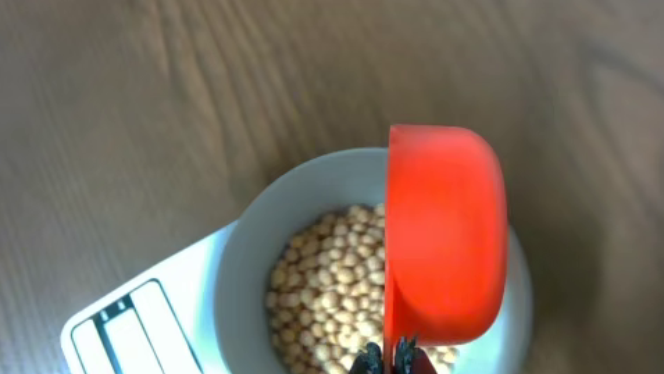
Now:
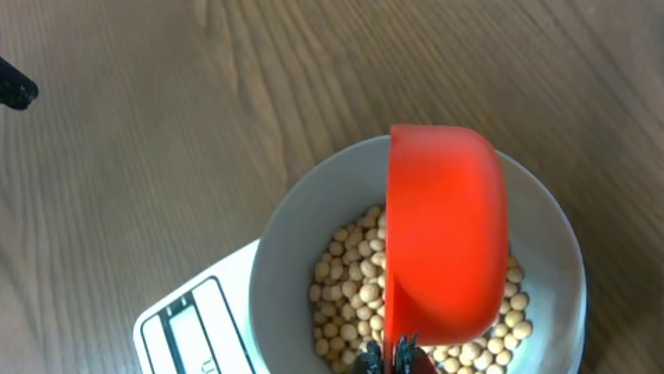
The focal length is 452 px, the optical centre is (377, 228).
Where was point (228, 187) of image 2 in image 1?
[163, 180]
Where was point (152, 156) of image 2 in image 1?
[70, 142]
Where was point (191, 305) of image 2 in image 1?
[129, 309]
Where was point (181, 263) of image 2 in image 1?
[112, 264]
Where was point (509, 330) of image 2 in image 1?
hidden
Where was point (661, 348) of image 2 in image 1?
[575, 337]
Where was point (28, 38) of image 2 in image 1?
out of view
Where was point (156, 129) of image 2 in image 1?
[73, 112]
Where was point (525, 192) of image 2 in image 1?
hidden
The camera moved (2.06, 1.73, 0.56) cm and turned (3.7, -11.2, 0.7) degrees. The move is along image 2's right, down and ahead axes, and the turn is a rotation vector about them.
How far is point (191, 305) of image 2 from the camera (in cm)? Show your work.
Match in image 1: (129, 309)
Lens distortion: small
Without the rotation = (129, 309) rotated by (-3.7, 11.2, -0.7) degrees = (233, 334)
Disparity in x = 233 - 191 = 42 px
Pixels from centre = 233 - 377 = -144 px
Depth = (focal length · move right - pixels from centre · move ahead) / disparity = (452 · 2.06 - (-144) · 0.56) / 42 = (931.12 - (-80.64)) / 42 = 1011.76 / 42 = 24.1 cm
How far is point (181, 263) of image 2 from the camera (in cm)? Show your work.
Match in image 1: (112, 264)
Lens distortion: small
Without the rotation = (112, 264) rotated by (-3.7, 11.2, -0.7) degrees = (219, 292)
Disparity in x = 219 - 181 = 38 px
Pixels from centre = 219 - 377 = -158 px
Depth = (focal length · move right - pixels from centre · move ahead) / disparity = (452 · 2.06 - (-158) · 0.56) / 38 = (931.12 - (-88.48)) / 38 = 1019.6 / 38 = 26.8 cm
